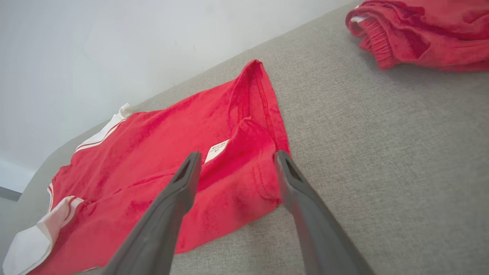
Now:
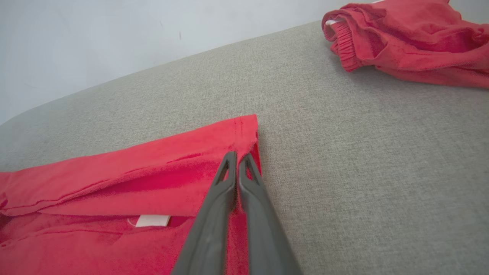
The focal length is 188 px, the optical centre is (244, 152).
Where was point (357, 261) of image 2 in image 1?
[430, 266]
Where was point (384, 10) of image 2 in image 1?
[421, 9]
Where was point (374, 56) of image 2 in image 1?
[417, 57]
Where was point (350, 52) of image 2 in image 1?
[387, 52]
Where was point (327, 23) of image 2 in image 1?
[352, 20]
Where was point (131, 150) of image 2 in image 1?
hidden
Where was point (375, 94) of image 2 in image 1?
[419, 90]
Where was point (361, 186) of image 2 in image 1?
[422, 192]
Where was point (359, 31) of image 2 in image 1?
[394, 31]
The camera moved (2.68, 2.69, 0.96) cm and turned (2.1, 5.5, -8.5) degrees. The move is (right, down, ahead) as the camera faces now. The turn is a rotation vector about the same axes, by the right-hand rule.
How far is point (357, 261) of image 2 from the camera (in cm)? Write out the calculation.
Match in image 1: (430, 266)
Lens distortion: too large to triangulate
Estimated depth ~ 10.4 cm
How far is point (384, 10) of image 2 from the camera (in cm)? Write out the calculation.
Match in image 1: (421, 9)
Lens distortion: too large to triangulate
Estimated depth ~ 14.7 cm
